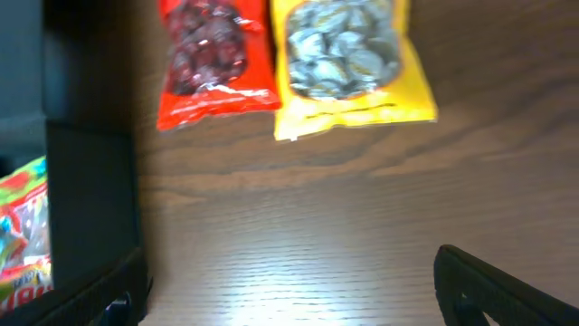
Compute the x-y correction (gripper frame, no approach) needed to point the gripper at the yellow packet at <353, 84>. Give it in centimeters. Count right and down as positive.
(4.5, -3.6)
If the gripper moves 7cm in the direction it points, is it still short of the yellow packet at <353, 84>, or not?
yes
